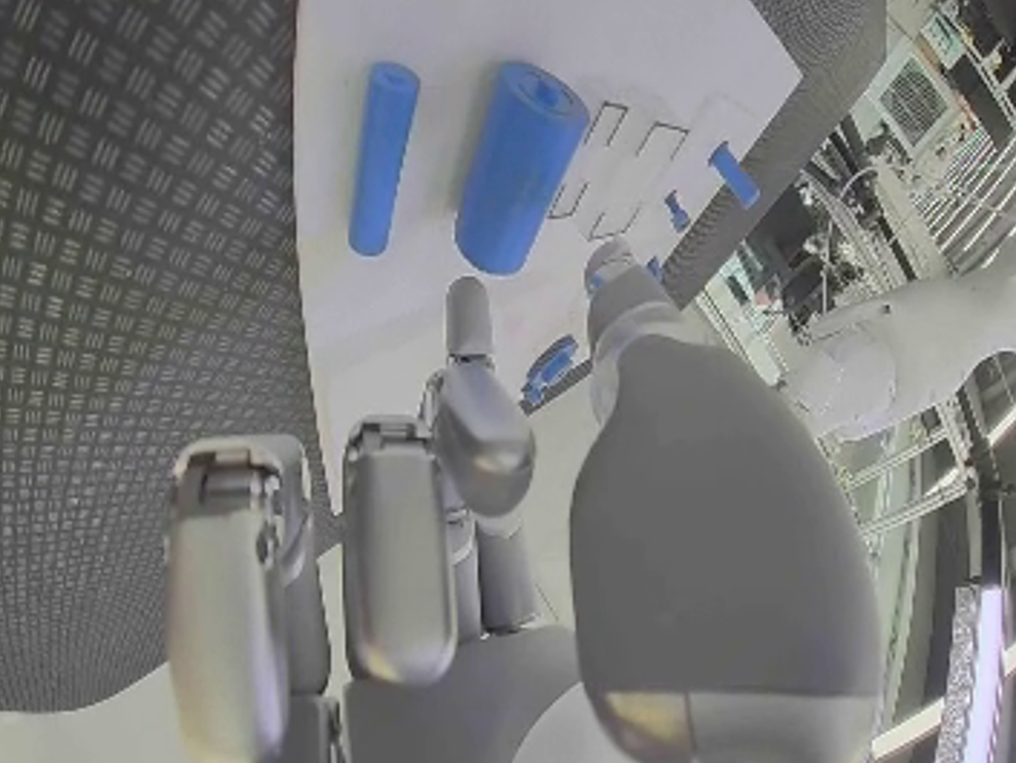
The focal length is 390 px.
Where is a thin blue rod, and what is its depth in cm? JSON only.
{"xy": [384, 156], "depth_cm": 9.6}
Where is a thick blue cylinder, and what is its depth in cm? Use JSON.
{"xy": [519, 162], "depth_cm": 12.2}
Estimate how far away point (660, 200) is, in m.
0.270
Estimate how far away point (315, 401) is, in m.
0.194
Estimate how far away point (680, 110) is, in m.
0.197
